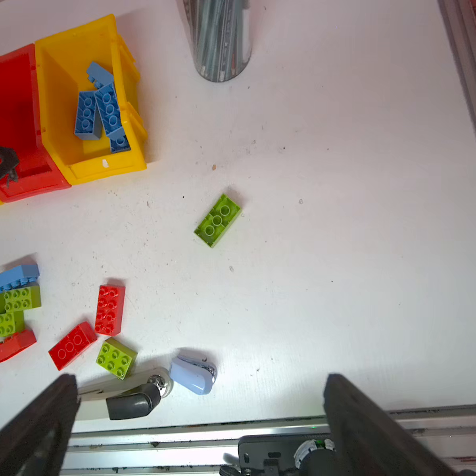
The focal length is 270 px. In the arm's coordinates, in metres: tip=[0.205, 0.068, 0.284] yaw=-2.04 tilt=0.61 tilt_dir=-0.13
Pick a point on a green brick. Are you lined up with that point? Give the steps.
Green brick: pixel (217, 220)
Spot straight below the gripper: (242, 298)
Offset right in the picture ≈ -0.030 m
Offset up in the picture ≈ 0.098 m
Picture right, in the arm's axes = (cos(yaw), sin(yaw)) = (cos(-2.04), sin(-2.04)) = (-0.452, -0.892)
Picture up, in the arm's axes = (-sin(yaw), cos(yaw)) = (0.892, -0.452)
Move = offset right × picture right + offset up × picture up = -0.030 × (-0.452, -0.892) + 0.098 × (0.892, -0.452) = (0.101, -0.018) m
New position = tip + move = (0.205, 0.068) + (0.101, -0.018) = (0.306, 0.050) m
Distance to move = √(0.101² + (-0.018)²) = 0.103 m
Lined up (within 0.02 m)? 0.103 ≥ 0.02, so no
